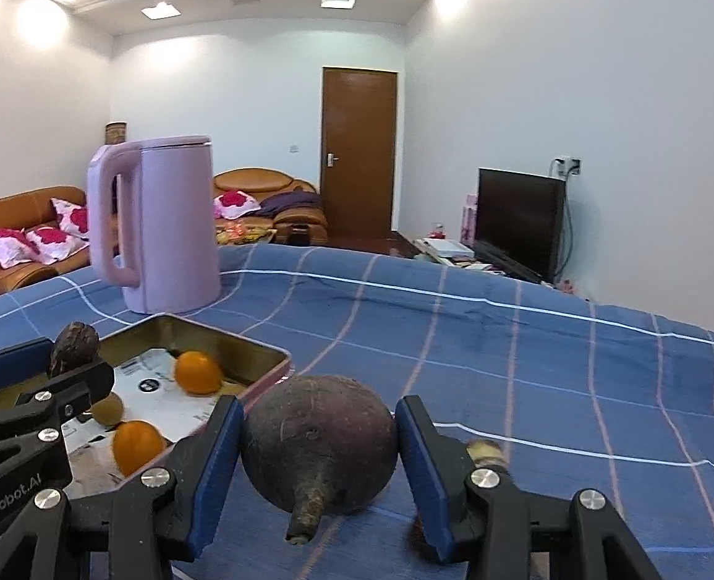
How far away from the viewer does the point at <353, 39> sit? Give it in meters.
3.74
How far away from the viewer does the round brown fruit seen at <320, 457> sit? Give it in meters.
0.09
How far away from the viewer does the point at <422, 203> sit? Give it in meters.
3.62
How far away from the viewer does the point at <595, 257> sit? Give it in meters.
1.35
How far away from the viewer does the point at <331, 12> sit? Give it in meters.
3.46
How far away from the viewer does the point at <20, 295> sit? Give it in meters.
0.35
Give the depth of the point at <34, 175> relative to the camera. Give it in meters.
2.34
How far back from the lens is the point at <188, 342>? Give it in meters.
0.31
